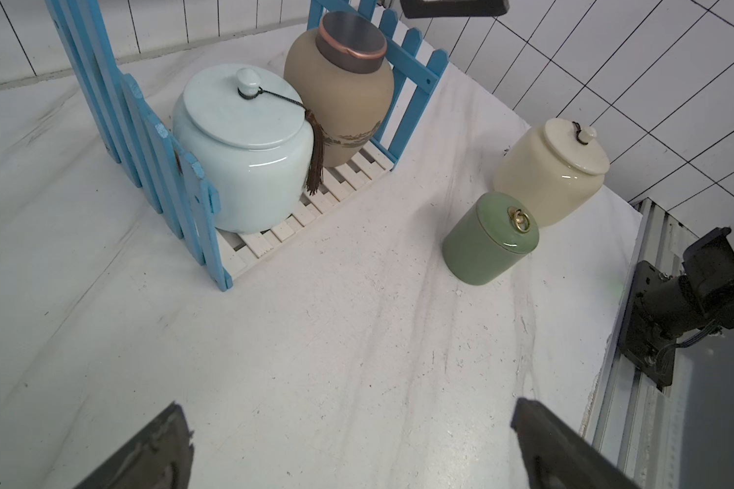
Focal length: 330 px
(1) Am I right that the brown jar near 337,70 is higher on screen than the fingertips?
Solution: Yep
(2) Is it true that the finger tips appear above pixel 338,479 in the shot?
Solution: Yep
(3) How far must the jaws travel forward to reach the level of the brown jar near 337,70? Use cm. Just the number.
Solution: 29.2
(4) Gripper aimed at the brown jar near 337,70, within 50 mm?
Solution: Nope
